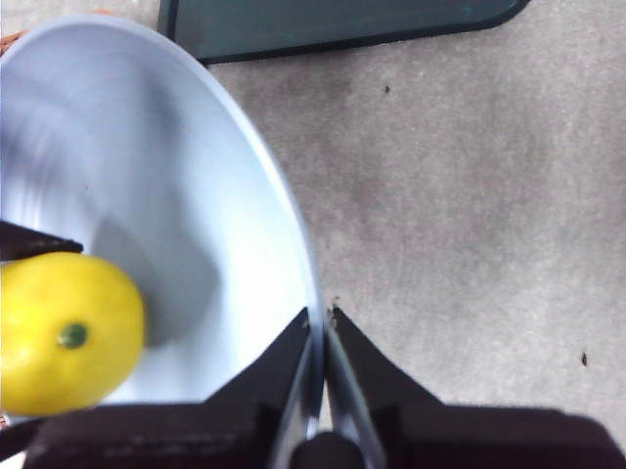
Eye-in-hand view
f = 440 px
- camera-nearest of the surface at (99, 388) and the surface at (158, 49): The surface at (158, 49)
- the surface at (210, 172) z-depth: 0.16 m
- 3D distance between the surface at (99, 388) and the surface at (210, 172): 0.09 m
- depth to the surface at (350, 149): 0.26 m
